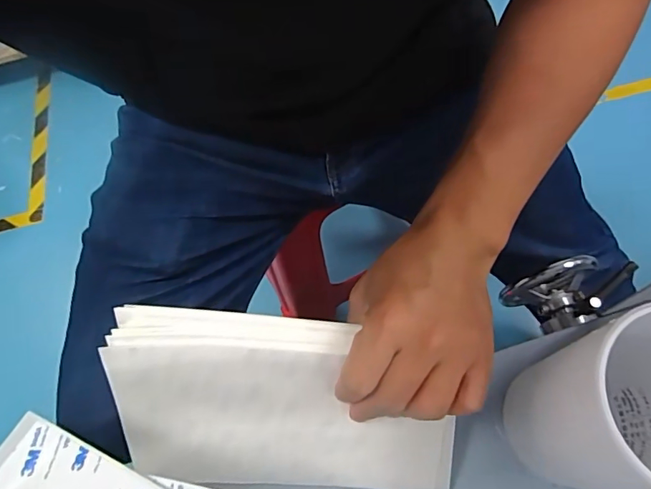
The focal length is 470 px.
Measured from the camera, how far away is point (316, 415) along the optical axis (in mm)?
324

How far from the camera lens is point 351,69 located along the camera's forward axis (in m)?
0.404

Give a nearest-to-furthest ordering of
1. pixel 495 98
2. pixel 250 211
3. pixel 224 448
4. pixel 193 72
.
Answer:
pixel 495 98 < pixel 224 448 < pixel 193 72 < pixel 250 211

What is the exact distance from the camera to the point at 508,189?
284 mm

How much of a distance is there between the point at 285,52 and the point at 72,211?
1.024m

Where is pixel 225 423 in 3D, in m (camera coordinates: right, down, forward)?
(-0.067, 0.121, 0.332)

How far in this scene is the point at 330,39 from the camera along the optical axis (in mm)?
399

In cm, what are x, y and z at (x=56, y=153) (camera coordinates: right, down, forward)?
(-69.2, -23.8, 125.2)

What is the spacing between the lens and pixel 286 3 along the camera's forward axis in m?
0.392

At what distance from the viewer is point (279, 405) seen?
32.3cm

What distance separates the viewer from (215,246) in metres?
0.450

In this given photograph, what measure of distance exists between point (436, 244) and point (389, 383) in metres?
0.084

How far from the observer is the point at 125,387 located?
32.0cm

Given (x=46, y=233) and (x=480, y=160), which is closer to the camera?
(x=480, y=160)

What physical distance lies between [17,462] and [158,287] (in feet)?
0.628

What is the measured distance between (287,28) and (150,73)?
120 mm

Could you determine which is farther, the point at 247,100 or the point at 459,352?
the point at 247,100

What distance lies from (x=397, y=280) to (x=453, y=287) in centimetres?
3.4

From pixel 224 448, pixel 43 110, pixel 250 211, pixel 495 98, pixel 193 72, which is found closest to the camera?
pixel 495 98

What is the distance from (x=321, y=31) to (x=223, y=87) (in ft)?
0.320

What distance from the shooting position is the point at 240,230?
1.491 ft

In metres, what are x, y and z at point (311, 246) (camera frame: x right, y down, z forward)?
(-0.020, 0.002, 0.707)
